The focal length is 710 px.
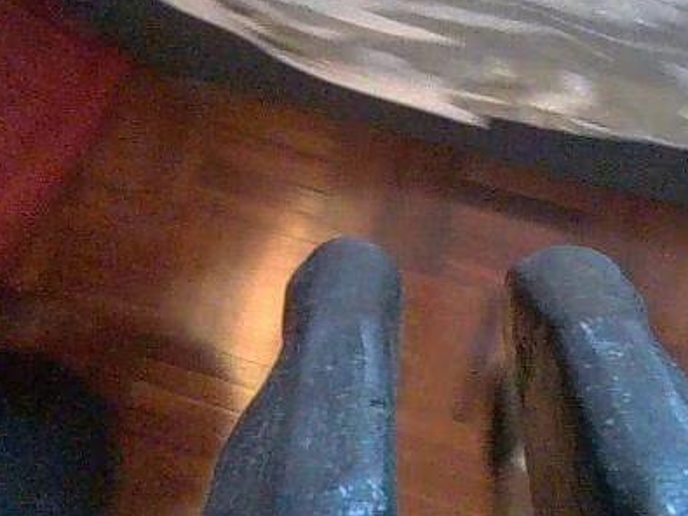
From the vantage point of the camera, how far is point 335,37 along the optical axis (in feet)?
1.44

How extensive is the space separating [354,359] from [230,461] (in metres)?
0.01

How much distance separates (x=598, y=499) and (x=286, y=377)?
1.21 inches

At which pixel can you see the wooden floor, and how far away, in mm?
(222, 224), 679 mm

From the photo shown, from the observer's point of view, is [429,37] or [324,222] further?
[324,222]

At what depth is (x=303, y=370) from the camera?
68 mm

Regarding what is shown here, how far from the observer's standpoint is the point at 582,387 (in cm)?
6.5

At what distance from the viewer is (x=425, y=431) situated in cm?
65.2

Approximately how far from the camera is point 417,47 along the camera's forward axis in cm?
42.3

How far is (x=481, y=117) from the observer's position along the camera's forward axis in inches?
19.39

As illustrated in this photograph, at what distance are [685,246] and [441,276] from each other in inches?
9.08

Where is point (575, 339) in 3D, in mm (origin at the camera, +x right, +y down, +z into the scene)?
(24, 8, 71)

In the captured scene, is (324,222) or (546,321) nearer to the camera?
(546,321)

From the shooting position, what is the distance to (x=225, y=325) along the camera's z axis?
682 millimetres

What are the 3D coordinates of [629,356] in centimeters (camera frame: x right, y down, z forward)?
(2.8, 1.0, 6.7)

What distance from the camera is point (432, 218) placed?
25.74 inches

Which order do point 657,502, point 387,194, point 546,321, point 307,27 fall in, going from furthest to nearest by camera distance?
point 387,194
point 307,27
point 546,321
point 657,502

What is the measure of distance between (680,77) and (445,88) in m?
0.15
